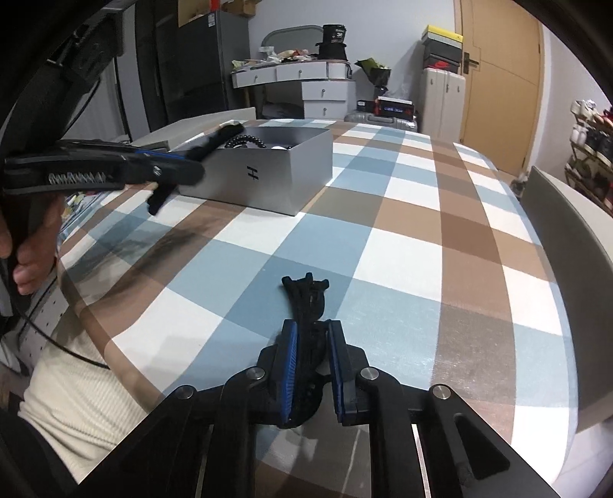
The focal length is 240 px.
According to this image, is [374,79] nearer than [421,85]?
No

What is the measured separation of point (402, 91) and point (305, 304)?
1.81 meters

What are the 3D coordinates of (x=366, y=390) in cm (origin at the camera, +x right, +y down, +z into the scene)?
(1.8, 4.2, 7.1)

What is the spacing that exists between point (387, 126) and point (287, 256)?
4.707 ft

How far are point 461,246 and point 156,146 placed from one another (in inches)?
25.11

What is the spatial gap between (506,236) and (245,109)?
0.76m

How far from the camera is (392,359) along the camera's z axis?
4.60 inches

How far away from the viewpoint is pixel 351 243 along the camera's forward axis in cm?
18.7

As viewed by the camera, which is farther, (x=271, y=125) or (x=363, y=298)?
(x=271, y=125)

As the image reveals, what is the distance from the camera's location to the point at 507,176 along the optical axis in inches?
59.15

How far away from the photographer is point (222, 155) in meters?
0.20

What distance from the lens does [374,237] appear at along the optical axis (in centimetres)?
19.1

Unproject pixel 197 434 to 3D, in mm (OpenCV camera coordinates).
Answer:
(-37, 54, 54)

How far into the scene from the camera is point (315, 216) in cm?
21.6

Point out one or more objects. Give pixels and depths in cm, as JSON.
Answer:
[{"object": "checked tablecloth", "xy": [402, 238], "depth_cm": 19.1}]

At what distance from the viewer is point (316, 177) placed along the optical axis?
0.768ft

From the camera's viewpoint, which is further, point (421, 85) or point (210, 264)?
point (421, 85)

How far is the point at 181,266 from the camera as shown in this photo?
175 millimetres
